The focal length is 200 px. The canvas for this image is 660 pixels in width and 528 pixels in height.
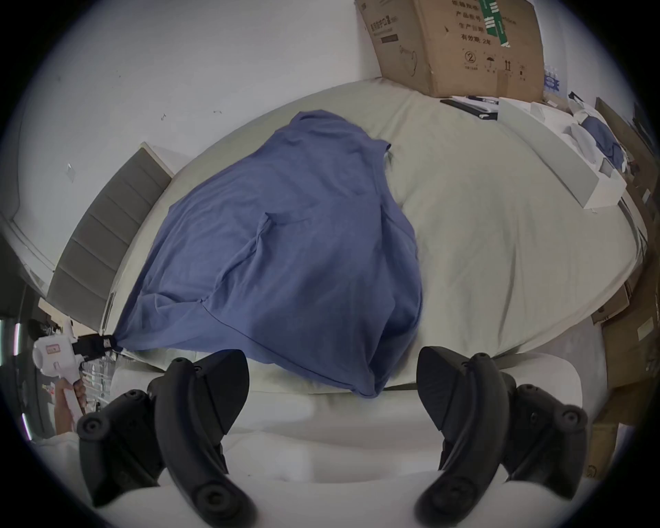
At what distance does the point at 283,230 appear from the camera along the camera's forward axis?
23.2cm

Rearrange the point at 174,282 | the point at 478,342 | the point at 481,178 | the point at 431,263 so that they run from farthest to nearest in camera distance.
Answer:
the point at 174,282, the point at 481,178, the point at 431,263, the point at 478,342

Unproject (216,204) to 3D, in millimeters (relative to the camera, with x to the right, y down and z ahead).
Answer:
(-237, -126, 353)

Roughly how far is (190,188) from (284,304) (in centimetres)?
64.1

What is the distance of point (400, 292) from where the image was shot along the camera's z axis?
15.7cm

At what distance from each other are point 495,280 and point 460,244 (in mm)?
49

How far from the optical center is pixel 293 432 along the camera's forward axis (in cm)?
12.6

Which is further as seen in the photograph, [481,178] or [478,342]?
[481,178]

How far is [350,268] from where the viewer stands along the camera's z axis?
190 mm

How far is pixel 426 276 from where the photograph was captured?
0.525ft

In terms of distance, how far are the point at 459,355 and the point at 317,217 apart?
0.196 metres

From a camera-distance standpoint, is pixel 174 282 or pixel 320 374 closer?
pixel 320 374

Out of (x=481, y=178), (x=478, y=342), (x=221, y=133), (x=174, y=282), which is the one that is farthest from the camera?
(x=221, y=133)

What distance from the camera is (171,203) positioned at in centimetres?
57.8

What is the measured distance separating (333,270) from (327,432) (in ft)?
0.502

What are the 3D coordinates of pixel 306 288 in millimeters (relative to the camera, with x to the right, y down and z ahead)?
(-25, 25, 204)

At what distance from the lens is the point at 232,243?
254 millimetres

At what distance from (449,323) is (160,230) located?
734 mm

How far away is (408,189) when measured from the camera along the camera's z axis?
0.711 feet

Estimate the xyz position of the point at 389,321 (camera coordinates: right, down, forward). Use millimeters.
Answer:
(51, 49, 158)

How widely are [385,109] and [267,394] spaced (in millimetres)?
584

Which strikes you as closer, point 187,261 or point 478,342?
point 478,342

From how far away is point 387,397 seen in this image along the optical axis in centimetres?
12.3
